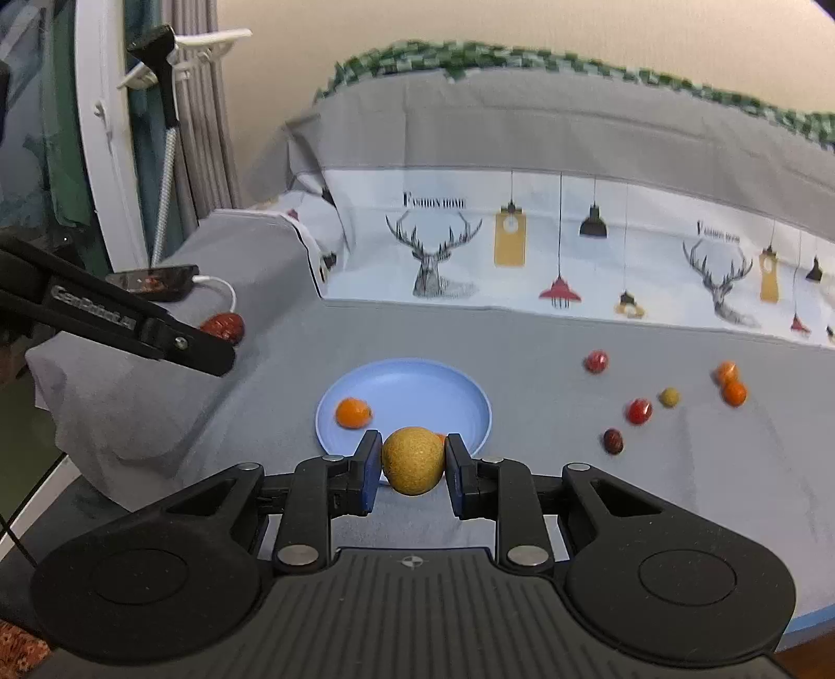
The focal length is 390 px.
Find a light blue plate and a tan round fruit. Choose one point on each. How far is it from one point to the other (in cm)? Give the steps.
Light blue plate: at (407, 392), depth ≈ 49.2 cm
Tan round fruit: at (413, 451), depth ≈ 12.9 cm
Offset across the image ≈ 2.1 cm
Depth offset = 49.2 - 12.9 = 36.3 cm
Straight-line distance = √(offset across the image² + depth offset²) = √(2.1² + 36.3²) = 36.4 cm
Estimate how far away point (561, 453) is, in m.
0.41
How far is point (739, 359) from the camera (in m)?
0.50
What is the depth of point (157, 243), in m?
0.74
